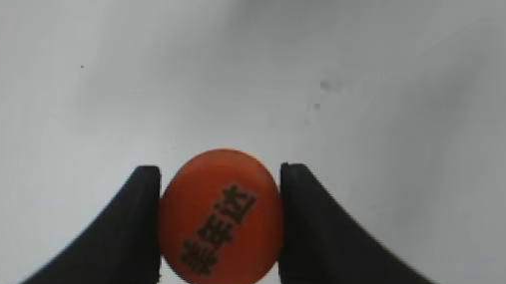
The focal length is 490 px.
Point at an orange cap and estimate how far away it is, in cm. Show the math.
Pixel: (221, 216)
Opposite edges: (159, 220), (282, 220)
Span in pixels = 282 - 159 = 123 px
Physical span: about 2.6 cm
Distance = focal length * physical span / span in pixels = 490 * 2.6 / 123 = 10.4 cm
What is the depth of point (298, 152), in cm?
18.6
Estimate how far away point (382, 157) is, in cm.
18.6
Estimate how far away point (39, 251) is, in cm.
19.3
